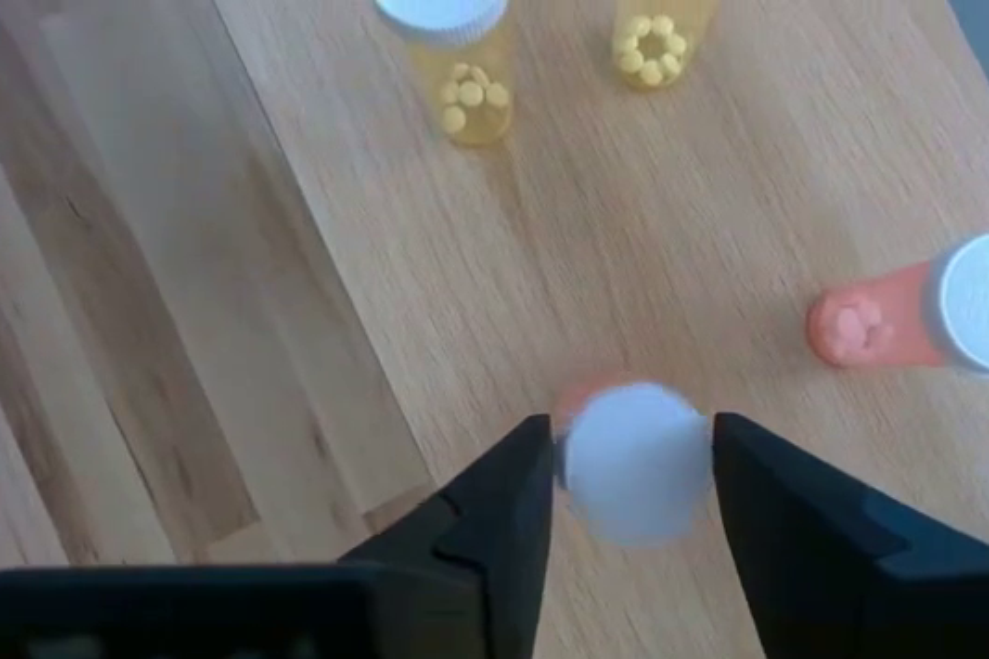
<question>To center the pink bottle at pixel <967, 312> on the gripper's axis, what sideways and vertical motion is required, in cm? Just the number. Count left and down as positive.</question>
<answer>(-5.9, -2.1)</answer>
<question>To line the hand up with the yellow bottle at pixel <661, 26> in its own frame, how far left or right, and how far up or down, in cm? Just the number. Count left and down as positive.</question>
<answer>(-0.9, -7.7)</answer>
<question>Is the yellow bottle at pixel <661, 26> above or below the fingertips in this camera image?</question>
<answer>above</answer>
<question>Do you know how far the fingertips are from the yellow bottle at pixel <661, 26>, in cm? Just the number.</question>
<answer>11.3</answer>
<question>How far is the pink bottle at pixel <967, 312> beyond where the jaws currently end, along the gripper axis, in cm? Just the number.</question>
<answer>0.9</answer>
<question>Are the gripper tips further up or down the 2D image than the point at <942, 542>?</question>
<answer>up</answer>
